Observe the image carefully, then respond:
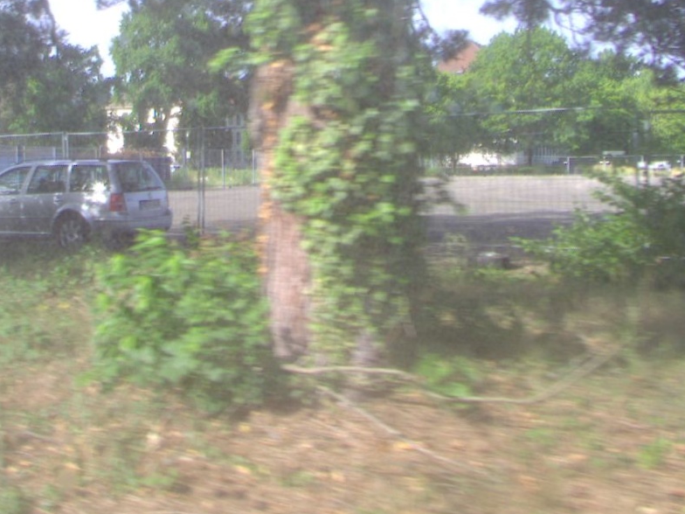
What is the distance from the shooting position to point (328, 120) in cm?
385

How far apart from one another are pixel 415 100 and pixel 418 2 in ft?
1.57

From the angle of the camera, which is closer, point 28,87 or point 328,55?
point 328,55

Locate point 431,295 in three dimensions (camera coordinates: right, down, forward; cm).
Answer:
(40, 17, 423)

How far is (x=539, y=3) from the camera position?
12.7 meters

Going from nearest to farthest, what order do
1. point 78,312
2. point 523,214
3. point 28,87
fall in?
1. point 78,312
2. point 28,87
3. point 523,214

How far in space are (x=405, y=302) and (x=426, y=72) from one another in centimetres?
108

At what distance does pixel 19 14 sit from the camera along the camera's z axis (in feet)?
34.2

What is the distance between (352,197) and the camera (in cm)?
392

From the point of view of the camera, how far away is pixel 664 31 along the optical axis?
1306cm

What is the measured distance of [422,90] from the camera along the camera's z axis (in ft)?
13.1

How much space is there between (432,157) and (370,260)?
66 centimetres

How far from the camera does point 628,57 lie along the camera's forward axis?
1199 centimetres

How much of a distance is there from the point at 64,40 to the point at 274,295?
8.30 meters

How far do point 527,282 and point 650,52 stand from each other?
5374 mm

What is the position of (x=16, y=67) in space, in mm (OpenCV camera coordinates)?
(-4420, -2460, 11011)

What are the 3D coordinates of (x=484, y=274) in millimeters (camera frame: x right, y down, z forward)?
(1525, 165, 9966)

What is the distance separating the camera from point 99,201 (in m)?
12.5

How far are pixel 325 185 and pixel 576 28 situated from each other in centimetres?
1002

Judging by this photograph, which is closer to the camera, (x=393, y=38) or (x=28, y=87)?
(x=393, y=38)

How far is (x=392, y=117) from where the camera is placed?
153 inches

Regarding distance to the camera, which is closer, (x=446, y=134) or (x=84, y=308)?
(x=446, y=134)

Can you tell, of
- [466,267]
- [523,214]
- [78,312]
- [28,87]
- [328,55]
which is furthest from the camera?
[523,214]
